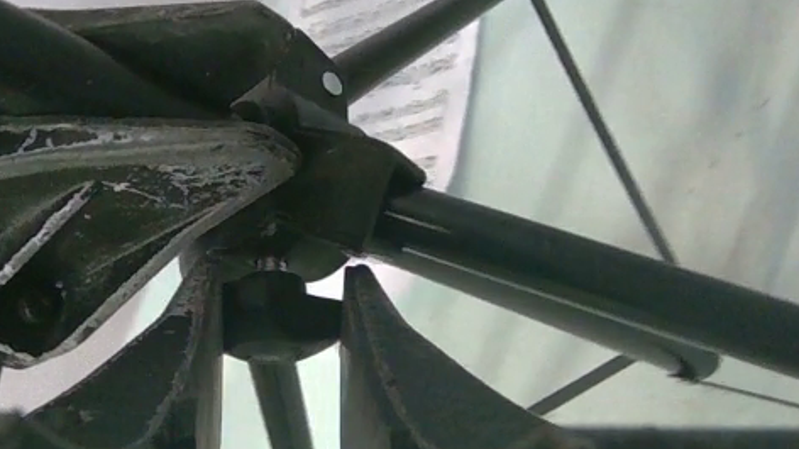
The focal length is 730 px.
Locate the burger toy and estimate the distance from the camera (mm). I don't see any burger toy in this image.
